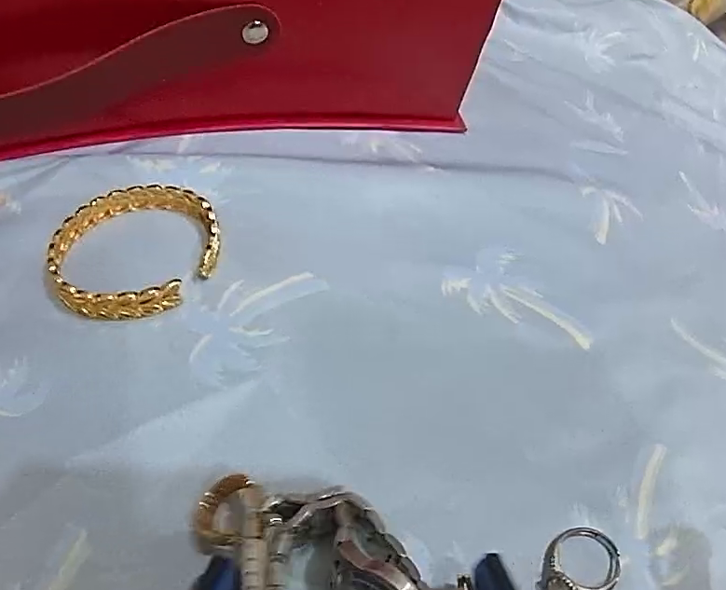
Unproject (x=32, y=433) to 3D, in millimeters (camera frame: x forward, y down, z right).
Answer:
(131, 33, -88)

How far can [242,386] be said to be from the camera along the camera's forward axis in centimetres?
15.2

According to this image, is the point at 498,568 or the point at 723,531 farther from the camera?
the point at 723,531

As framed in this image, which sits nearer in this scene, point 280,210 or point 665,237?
point 280,210

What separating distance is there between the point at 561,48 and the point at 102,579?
41.4cm

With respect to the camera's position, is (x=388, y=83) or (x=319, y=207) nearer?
(x=319, y=207)

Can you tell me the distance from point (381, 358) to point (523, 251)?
8.1cm

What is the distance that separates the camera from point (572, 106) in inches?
12.62

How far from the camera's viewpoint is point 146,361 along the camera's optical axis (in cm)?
15.3

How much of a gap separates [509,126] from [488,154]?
0.04 m

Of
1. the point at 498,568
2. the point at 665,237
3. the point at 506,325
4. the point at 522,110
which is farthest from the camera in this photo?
the point at 522,110

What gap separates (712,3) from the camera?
18.67 inches

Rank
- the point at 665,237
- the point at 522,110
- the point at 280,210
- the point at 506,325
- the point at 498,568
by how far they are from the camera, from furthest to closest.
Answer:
the point at 522,110
the point at 665,237
the point at 280,210
the point at 506,325
the point at 498,568

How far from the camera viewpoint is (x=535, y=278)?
204 mm

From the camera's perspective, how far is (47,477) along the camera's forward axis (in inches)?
4.88

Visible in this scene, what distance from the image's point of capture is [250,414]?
0.481 feet

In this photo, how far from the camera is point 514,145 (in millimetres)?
268

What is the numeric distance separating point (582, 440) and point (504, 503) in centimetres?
3.6

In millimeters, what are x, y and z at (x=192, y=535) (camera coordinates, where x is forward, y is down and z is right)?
(121, 55, -40)

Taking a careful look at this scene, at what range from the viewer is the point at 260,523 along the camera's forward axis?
0.12 metres

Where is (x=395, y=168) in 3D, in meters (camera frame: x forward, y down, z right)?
(0.234, -0.053, 0.013)

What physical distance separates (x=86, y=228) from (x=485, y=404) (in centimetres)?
14.6
